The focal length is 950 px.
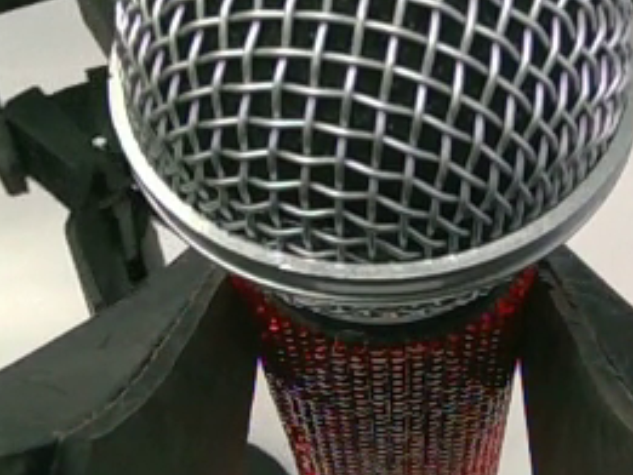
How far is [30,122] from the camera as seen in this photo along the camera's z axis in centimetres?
25.7

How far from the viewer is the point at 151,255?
30.0 centimetres

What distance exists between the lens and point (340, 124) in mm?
77

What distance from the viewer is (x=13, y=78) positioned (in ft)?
2.332

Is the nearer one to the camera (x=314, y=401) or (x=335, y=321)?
(x=335, y=321)

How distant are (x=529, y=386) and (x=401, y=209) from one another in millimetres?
66

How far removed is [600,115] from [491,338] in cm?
4.4

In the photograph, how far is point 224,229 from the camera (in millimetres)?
86

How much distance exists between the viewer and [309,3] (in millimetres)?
77

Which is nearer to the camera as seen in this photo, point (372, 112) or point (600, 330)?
point (372, 112)

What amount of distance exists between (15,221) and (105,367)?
22.44 inches

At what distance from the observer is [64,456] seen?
6.8 centimetres

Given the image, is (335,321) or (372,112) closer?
(372,112)

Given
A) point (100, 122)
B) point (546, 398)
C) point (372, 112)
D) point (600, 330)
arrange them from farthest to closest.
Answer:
point (100, 122) → point (546, 398) → point (600, 330) → point (372, 112)

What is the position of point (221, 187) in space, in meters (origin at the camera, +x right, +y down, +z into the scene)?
(-0.008, -0.004, 0.084)

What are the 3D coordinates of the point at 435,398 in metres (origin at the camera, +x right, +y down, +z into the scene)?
(0.016, 0.021, 0.126)

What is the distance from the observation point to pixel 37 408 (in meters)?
0.082

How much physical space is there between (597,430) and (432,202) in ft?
0.091

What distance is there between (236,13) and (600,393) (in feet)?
0.155

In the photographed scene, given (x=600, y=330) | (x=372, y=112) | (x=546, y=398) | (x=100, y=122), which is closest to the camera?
(x=372, y=112)

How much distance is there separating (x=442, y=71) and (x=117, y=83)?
3.5cm

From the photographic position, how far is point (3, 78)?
711 mm

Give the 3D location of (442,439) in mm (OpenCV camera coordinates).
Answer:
(18, 29, 138)
